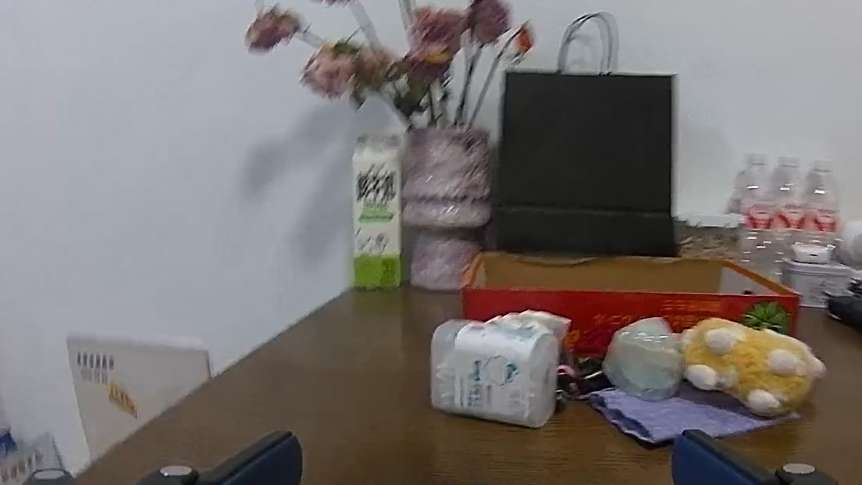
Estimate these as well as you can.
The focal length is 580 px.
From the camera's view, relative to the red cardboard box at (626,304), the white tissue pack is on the left.
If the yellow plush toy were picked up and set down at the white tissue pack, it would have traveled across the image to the left.
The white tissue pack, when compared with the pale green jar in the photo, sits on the left.
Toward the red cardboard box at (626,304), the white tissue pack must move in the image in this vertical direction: up.
